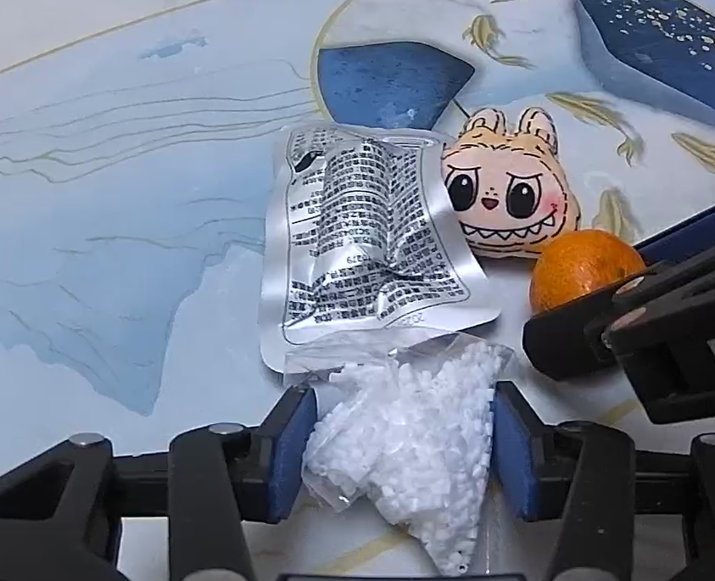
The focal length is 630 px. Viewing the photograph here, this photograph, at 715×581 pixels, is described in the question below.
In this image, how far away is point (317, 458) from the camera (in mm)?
141

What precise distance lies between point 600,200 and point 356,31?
15.0cm

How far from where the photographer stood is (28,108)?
27.2 cm

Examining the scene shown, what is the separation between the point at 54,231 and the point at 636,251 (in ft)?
0.664

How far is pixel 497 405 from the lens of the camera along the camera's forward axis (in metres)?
0.141

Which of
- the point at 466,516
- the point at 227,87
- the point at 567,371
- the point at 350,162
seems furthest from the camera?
the point at 227,87

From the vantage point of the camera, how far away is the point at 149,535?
154 mm

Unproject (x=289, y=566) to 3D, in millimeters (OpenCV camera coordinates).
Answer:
(-18, 70, 151)

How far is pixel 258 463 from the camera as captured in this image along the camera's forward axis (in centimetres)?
10.8

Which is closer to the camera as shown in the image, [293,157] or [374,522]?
[374,522]

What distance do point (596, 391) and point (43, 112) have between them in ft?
0.869

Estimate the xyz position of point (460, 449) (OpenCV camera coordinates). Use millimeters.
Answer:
(23, 36, 140)

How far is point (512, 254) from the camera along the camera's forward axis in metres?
0.195

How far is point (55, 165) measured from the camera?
0.245 m

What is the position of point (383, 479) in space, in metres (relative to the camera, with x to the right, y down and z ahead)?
(0.005, 0.042, 0.138)

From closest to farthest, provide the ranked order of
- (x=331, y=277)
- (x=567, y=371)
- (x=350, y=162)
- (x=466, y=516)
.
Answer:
(x=466, y=516)
(x=567, y=371)
(x=331, y=277)
(x=350, y=162)

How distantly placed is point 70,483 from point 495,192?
0.149 meters

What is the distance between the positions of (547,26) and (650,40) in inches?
2.29

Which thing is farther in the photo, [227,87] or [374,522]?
[227,87]

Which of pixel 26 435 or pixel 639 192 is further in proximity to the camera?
pixel 639 192

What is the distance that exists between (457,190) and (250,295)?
7.3 cm

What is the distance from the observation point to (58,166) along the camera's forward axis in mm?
245

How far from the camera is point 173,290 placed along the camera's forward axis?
0.205 m
